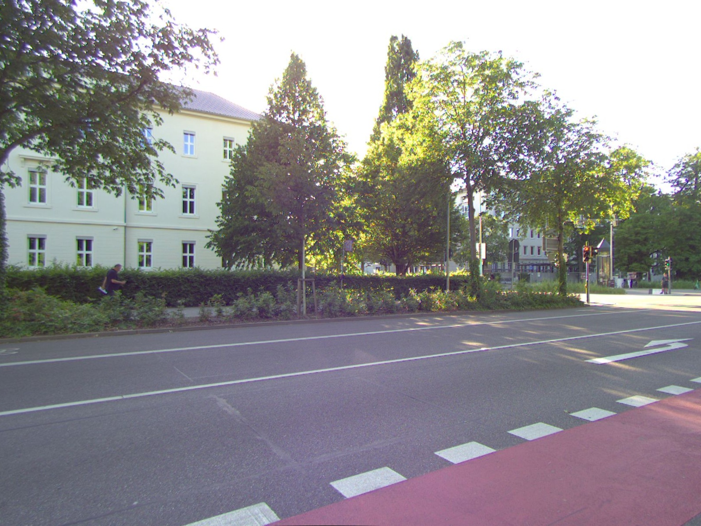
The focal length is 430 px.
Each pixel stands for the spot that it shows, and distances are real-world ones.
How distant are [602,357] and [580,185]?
15.7m

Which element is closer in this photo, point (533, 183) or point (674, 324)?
point (674, 324)

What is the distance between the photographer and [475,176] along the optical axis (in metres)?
17.5

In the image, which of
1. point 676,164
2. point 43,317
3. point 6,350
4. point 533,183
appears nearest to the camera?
point 6,350

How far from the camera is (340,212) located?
21829 millimetres

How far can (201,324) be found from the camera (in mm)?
11866

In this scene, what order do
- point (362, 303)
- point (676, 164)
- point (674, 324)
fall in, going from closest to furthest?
point (674, 324) → point (362, 303) → point (676, 164)

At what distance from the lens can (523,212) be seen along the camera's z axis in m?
21.4

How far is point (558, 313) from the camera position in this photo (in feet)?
51.7

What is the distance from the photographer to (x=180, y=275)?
17518 mm

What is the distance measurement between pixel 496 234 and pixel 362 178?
43510 millimetres

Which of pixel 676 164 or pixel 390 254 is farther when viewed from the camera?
pixel 676 164

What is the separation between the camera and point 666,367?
6.90 metres

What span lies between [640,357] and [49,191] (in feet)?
104

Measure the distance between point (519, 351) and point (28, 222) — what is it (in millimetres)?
29995

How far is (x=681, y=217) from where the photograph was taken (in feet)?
180

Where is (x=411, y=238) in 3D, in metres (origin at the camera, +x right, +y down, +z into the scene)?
(3.58, -1.39, 25.91)

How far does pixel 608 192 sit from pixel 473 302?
979 centimetres

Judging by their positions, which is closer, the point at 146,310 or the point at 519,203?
the point at 146,310

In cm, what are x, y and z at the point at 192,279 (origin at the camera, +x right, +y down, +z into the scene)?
(-667, 68, 1783)

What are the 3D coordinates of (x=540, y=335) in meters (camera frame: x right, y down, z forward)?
(4.28, 1.58, 9.94)

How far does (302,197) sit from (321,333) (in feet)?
17.3

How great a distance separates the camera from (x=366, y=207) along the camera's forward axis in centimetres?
2495
